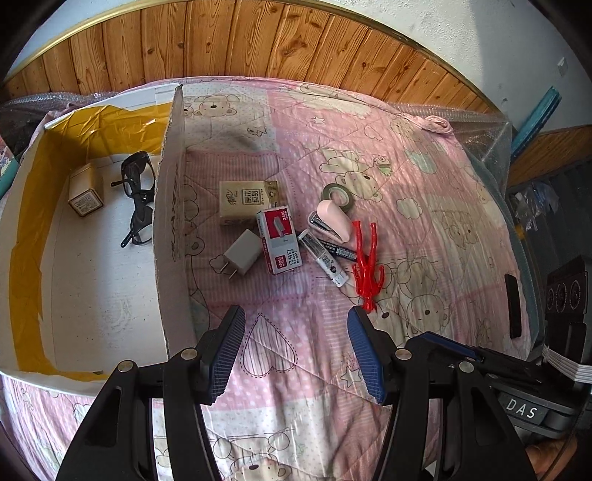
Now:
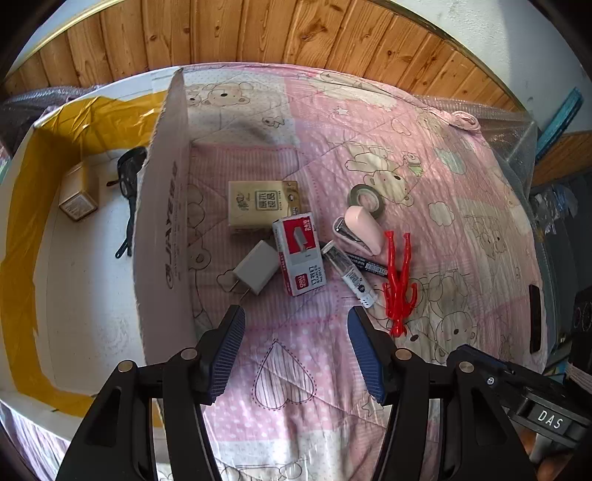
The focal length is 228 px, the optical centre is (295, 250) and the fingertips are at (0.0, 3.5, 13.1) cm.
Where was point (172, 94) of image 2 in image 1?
[175, 107]
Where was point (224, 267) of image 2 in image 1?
[216, 252]
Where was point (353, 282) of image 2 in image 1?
[325, 264]
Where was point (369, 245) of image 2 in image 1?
[339, 233]
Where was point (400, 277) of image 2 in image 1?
[368, 261]
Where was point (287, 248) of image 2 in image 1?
[268, 234]
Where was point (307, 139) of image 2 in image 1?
[286, 145]
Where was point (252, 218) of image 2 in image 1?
[239, 211]
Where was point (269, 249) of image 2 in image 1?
[253, 237]
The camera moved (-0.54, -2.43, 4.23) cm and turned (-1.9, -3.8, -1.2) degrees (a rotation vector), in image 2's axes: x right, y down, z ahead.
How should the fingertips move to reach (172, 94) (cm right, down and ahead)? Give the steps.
In image 1: (175, 107)
Lens distortion: large, but it has little effect on this depth
With the camera's turn undone = (175, 107) rotated by (1.9, 3.8, 1.2) degrees = (194, 99)
Shift in x = 194 - 172 = 22 px
Pixels from centre = 194 - 295 = -101 px
Depth = (focal length * move right - pixels from centre * move ahead) / shift = (228 * (-0.54) - (-101) * 4.23) / 22 = (-123.12 - (-427.23)) / 22 = 304.11 / 22 = 13.8 cm
Right of the camera ≈ -10.4 cm
Down from the camera ≈ -13.3 cm
From the fingertips = (right, down, depth) - fingertips = (-10.4, -13.3, 13.8) - (0.0, 3.5, 13.1) = (-10.4, -16.8, 0.7) cm
If I closed now, would that point be between the fingertips? no
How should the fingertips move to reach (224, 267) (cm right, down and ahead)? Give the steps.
In image 1: (216, 252)
Lens distortion: small
With the camera's turn undone = (216, 252) rotated by (1.9, 3.8, 1.2) degrees = (233, 243)
Shift in y = 243 - 267 = -24 px
Pixels from centre = 243 - 250 = -7 px
Depth = (focal length * move down - pixels from centre * move ahead) / shift = (228 * (-2.43) - (-7) * 4.23) / (-24) = (-554.04 - (-29.61)) / (-24) = -524.43 / (-24) = 21.9 cm
Right of the camera ≈ -7.0 cm
Down from the camera ≈ 1.6 cm
From the fingertips = (right, down, depth) - fingertips = (-7.0, 1.6, 21.9) - (0.0, 3.5, 13.1) = (-7.0, -1.9, 8.8) cm
If I closed now, would that point be between the fingertips? no
